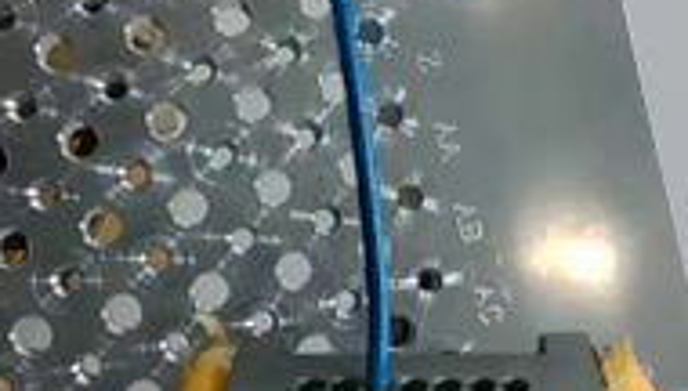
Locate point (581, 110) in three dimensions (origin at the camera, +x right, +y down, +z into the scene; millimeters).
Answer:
(57, -20, 260)

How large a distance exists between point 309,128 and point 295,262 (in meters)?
0.032

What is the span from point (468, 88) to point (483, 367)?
5.86 inches

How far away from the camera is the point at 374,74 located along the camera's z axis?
10.09 inches

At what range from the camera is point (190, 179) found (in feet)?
0.822

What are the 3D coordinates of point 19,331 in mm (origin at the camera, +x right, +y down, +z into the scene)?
(-72, 30, 244)

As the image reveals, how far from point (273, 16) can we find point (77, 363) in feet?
0.297

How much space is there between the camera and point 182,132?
25.1 cm

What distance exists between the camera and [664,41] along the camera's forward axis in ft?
0.896

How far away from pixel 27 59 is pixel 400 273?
3.81 inches

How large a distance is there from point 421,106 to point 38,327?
0.101 meters

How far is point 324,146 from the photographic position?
0.254m

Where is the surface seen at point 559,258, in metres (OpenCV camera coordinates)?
(0.052, 0.015, 0.258)

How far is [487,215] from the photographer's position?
257mm

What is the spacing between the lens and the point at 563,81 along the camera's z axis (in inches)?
10.25

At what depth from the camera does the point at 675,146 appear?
274 millimetres

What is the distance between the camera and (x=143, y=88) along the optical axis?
251 millimetres

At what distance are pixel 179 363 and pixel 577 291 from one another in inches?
3.74
